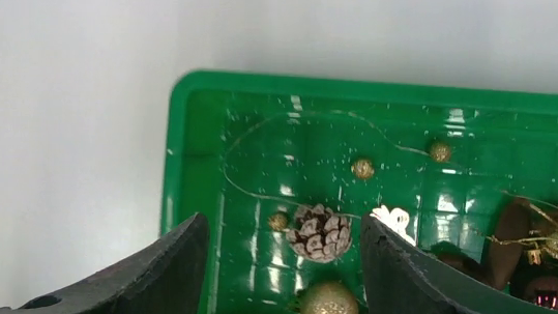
Input: How far should the jaws open to grab the pinecone?
A. 3.6 centimeters
B. 1.9 centimeters
Output: A
Input: Estimate the distance between the camera and the pinecone.
A. 25.1 centimeters
B. 11.9 centimeters
Output: A
Input: If I drew a straight line from the gold glitter ball at (330, 311) to the tray at (177, 155), how long would it be?
A. 13.2 centimeters
B. 20.1 centimeters
Output: A
Input: What is the depth value of the dark red bauble?
A. 48.1 centimeters
B. 24.0 centimeters
C. 96.7 centimeters
Output: B
